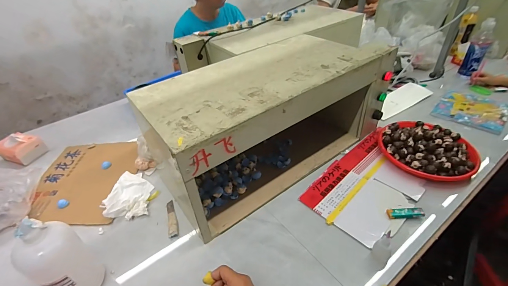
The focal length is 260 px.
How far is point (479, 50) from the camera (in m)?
1.029
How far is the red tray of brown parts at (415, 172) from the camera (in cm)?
76.4
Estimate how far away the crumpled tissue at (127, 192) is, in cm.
73.2
